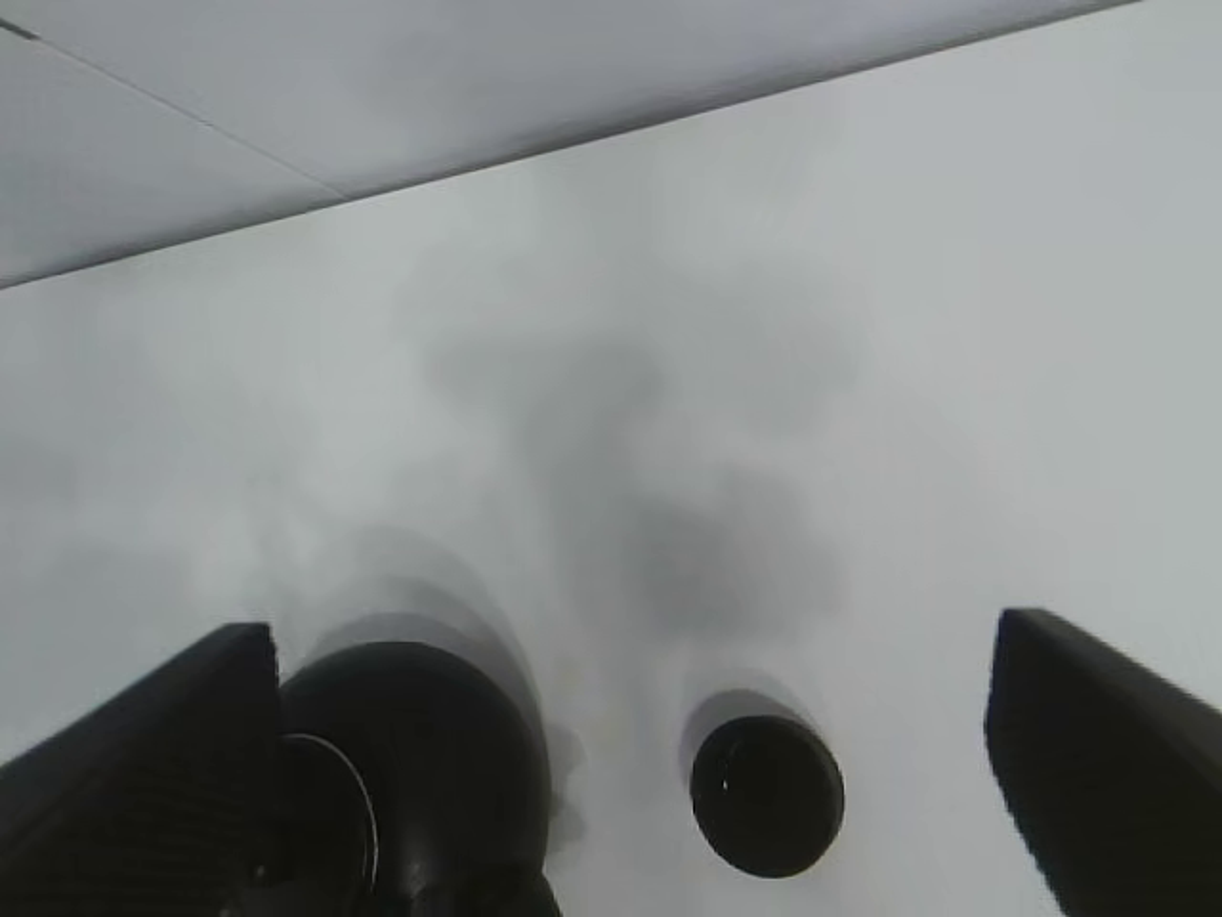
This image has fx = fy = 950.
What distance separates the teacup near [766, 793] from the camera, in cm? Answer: Roughly 33.2 cm.
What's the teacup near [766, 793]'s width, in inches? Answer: Roughly 2.1 in.
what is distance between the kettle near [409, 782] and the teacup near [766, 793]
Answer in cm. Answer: Roughly 12.1 cm.
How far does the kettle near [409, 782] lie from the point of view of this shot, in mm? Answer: Roughly 318 mm.
